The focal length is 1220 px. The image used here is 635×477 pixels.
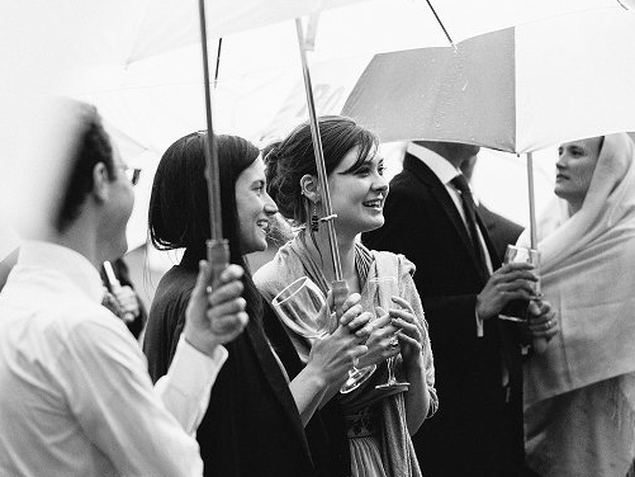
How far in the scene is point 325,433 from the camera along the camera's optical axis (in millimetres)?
3261

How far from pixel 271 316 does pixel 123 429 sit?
126cm

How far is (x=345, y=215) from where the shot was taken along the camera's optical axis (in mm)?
3574

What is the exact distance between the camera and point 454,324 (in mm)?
4346

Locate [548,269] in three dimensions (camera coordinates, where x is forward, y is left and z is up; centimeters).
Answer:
(499, -95, -13)

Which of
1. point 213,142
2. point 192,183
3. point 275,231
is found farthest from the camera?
point 275,231

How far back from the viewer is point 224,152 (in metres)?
3.09

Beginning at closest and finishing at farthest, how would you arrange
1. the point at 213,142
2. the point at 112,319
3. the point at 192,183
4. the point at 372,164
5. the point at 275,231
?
the point at 112,319 → the point at 213,142 → the point at 192,183 → the point at 372,164 → the point at 275,231

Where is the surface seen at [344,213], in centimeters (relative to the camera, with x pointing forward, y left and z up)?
(357, -8, 7)

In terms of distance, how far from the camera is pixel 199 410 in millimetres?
2311

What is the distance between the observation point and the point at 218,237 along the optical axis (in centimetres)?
242

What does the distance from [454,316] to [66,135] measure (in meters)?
2.64

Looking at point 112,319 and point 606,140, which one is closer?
point 112,319

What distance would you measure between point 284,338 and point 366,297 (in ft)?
1.03

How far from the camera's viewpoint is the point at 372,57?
183 inches

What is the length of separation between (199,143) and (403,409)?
40.4 inches

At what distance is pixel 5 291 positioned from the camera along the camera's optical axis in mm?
2182

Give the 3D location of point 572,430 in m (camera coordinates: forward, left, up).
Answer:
(4.85, -1.02, -0.77)

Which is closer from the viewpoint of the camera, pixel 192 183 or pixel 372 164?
pixel 192 183

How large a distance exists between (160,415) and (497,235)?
3.40 metres

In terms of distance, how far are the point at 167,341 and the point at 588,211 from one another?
2.45 m

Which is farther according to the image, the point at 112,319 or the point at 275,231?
the point at 275,231

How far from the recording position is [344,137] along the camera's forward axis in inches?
143
